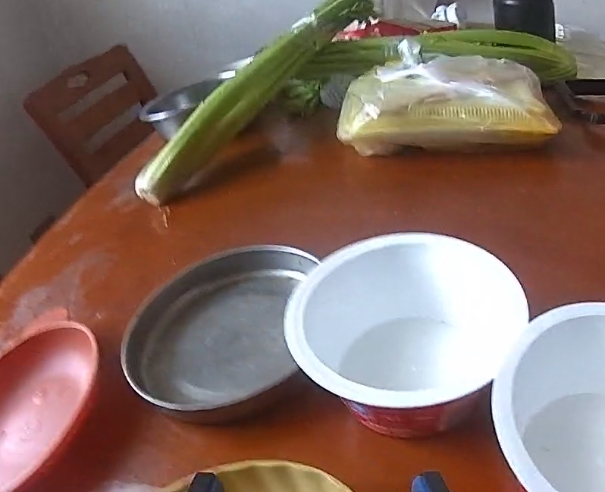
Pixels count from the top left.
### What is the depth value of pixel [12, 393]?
285mm

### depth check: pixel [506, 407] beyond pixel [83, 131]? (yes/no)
no

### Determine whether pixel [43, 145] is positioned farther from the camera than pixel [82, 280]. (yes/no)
yes

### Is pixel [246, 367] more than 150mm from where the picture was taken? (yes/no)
yes

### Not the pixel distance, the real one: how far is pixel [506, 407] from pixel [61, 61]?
1603mm

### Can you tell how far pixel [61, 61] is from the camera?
1308mm

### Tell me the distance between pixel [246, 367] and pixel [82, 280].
228mm

